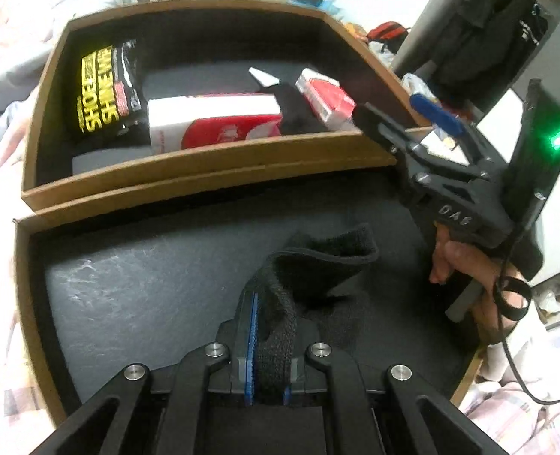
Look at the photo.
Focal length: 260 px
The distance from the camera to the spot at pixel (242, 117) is 19.3 cm.
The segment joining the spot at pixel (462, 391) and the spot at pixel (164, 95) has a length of 49.4 cm.
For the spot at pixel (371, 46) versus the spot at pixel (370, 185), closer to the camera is the spot at pixel (370, 185).
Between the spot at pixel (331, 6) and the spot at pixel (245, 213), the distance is 244.5 cm.
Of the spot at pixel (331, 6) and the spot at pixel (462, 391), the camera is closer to the spot at pixel (462, 391).
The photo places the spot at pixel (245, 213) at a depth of 23.0 cm.
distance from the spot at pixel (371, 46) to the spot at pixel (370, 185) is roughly 168.7 cm
